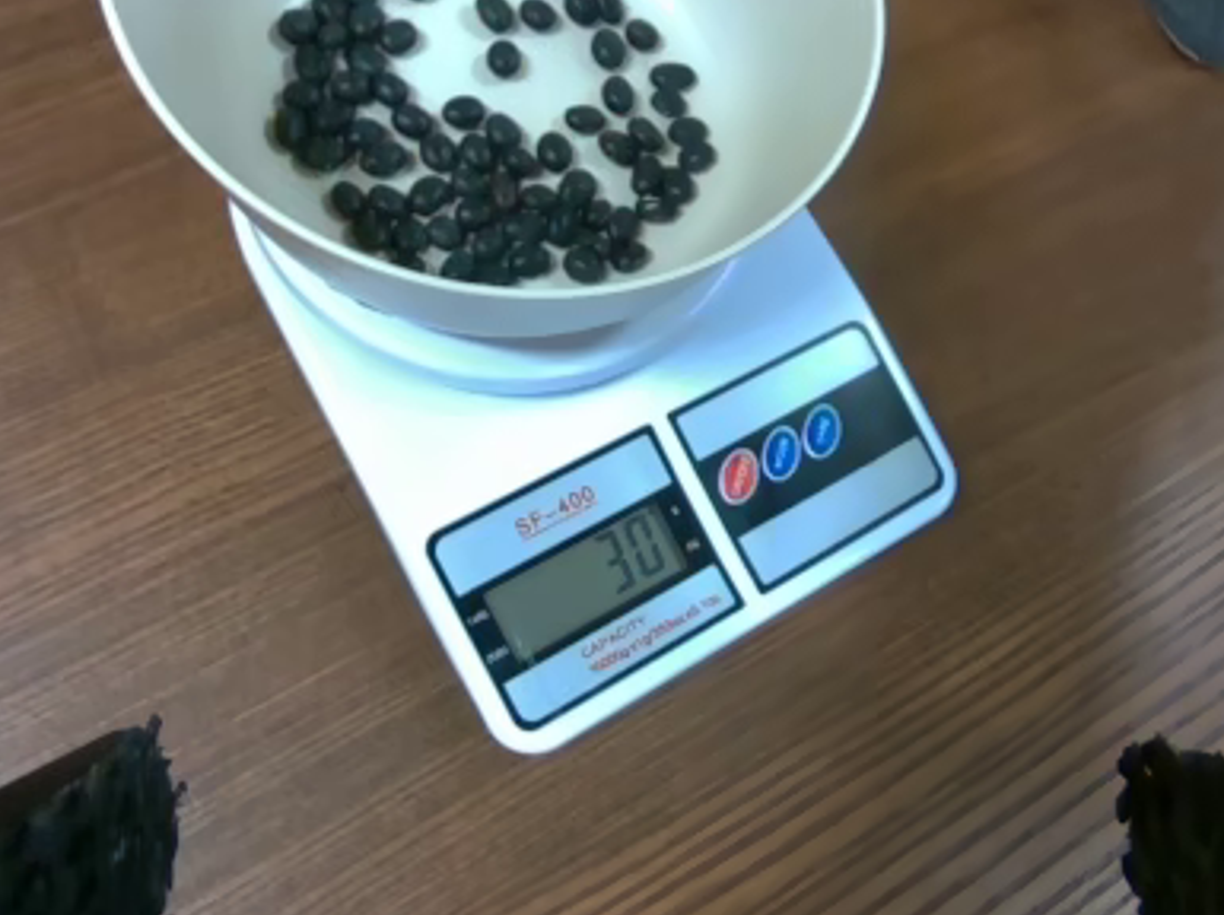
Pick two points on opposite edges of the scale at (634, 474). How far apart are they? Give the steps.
True size ≈ 15.0 cm
Edge pixels: (365, 495), (828, 248)
Apparent size = √((828 − 365)² + (495 − 248)²) = 525 px
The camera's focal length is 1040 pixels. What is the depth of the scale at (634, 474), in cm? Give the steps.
Depth = focal length × true size / apparent size = 1040 × 15.0 / 525 = 29.7 cm
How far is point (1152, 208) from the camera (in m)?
0.372
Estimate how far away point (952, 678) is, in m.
0.303
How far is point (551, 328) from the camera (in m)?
0.224
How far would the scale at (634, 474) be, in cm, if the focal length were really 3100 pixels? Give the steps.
Depth = focal length × true size / apparent size = 3100 × 15.0 / 525 = 88.6 cm
